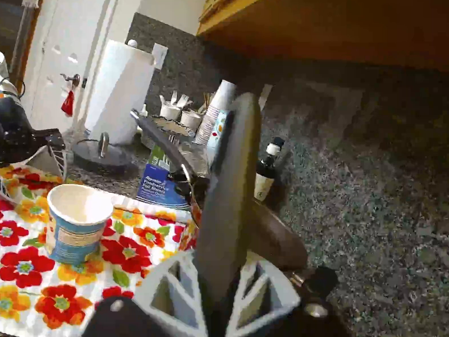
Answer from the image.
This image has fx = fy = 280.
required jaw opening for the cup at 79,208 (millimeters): 73
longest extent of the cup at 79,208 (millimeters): 114
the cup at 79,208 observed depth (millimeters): 388
